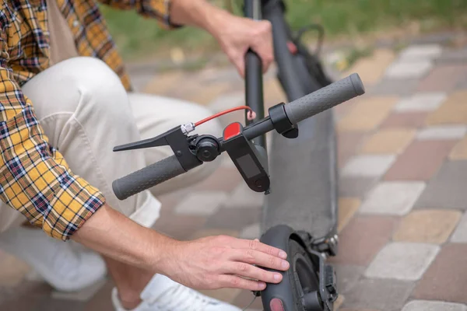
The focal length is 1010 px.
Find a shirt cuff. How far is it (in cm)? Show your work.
Pixel: (72, 209)
Opposite edges: (48, 235), (93, 186)
Span in pixels = sqrt((93 - 48)^2 + (235 - 186)^2) = 67 px
Actual span: about 10.8 cm
Distance = focal length * actual span / span in pixels = 1010 * 10.8 / 67 = 162.8 cm
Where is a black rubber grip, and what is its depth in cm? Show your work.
Pixel: (324, 98)
Opposite edges: (287, 115), (361, 82)
Span in pixels = sqrt((361 - 287)^2 + (115 - 82)^2) = 81 px
Actual span: about 12.4 cm
Distance = focal length * actual span / span in pixels = 1010 * 12.4 / 81 = 154.6 cm
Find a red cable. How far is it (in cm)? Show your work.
Pixel: (222, 113)
Opposite edges: (194, 124), (248, 106)
Span in pixels = sqrt((248 - 194)^2 + (124 - 106)^2) = 57 px
Actual span: about 9.1 cm
Distance = focal length * actual span / span in pixels = 1010 * 9.1 / 57 = 161.2 cm
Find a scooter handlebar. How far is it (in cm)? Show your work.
Pixel: (292, 111)
Opposite edges: (114, 193), (362, 83)
Span in pixels = sqrt((362 - 114)^2 + (193 - 83)^2) = 271 px
Actual span: about 41.6 cm
Distance = focal length * actual span / span in pixels = 1010 * 41.6 / 271 = 155.0 cm
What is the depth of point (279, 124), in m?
1.562
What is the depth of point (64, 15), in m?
2.021
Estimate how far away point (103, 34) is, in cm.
217.4
